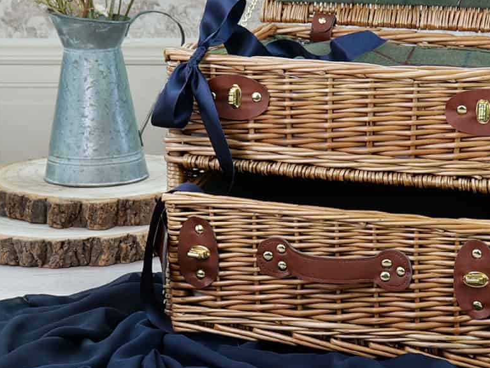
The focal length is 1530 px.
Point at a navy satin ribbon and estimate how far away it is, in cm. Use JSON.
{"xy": [235, 43], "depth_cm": 167.1}
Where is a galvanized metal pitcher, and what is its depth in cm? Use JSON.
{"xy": [95, 108], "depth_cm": 192.7}
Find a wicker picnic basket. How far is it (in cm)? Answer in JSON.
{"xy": [408, 157], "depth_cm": 157.7}
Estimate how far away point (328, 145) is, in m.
1.597
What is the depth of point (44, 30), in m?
2.551
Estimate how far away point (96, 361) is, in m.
1.556
